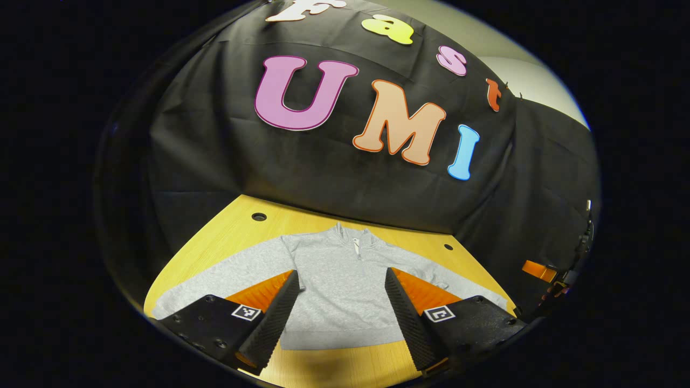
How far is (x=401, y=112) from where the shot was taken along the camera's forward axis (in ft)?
1.598

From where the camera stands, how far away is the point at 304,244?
0.464m

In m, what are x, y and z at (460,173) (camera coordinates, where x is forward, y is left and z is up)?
(0.617, -0.491, 0.119)

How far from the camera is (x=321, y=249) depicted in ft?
1.538

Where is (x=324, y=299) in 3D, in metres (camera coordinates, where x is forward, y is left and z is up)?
(0.302, 0.043, -0.244)

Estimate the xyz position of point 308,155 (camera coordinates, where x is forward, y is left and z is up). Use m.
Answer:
(0.541, 0.122, 0.157)

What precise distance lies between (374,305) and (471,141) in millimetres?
757

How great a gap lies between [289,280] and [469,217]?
37.37 inches

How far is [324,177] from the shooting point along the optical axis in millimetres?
586

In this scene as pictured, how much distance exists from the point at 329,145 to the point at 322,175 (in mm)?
119

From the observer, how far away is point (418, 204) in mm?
670

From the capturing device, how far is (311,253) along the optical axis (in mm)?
443

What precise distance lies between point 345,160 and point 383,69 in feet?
1.284

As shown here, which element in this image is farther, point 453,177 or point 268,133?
point 453,177

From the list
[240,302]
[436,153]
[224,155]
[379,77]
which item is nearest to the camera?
[240,302]

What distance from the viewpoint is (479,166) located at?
60.8 centimetres

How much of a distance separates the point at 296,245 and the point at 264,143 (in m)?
0.383

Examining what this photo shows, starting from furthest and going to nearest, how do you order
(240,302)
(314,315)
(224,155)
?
(224,155), (314,315), (240,302)

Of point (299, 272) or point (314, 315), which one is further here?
point (299, 272)

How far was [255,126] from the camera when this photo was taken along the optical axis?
0.469 meters

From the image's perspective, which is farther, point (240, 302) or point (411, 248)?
point (411, 248)

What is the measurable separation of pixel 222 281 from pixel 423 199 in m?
0.733

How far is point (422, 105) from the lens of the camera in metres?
0.478
